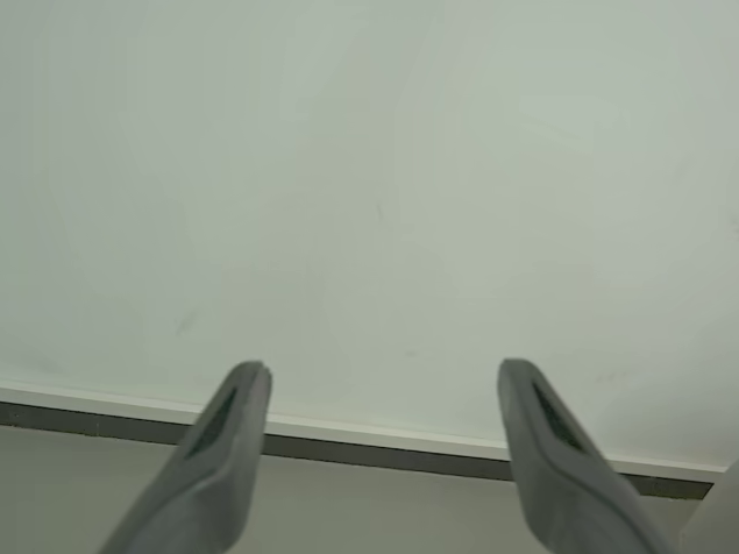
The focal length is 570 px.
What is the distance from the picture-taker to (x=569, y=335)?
2.399 ft

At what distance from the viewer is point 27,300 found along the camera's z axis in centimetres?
66.5

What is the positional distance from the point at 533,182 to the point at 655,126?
140 mm

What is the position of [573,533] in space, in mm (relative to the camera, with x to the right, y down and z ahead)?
(27, 34, 72)

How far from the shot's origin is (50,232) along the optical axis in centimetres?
63.2

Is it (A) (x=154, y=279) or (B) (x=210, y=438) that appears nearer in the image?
(B) (x=210, y=438)

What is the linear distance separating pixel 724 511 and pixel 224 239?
0.616m

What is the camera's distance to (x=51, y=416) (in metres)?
0.726

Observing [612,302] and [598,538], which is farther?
[612,302]

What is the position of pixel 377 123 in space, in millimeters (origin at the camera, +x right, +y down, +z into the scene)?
(9, -158, 604)

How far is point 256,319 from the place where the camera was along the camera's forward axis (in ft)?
2.279

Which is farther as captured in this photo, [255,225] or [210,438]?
[255,225]

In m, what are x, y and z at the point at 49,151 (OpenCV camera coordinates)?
(-0.331, -0.130, 0.596)

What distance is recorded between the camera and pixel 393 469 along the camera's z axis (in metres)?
0.809

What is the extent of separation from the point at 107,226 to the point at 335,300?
0.884 ft

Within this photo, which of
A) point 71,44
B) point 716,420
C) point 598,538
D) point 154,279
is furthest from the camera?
point 716,420

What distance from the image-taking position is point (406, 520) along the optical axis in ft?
2.399

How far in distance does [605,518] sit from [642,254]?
0.688 meters

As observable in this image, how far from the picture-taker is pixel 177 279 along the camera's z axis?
0.665m

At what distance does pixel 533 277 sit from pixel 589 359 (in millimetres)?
156

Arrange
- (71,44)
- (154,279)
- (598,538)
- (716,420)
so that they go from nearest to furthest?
(598,538), (71,44), (154,279), (716,420)

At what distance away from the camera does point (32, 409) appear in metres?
0.719

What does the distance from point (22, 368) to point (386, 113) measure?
0.547 m
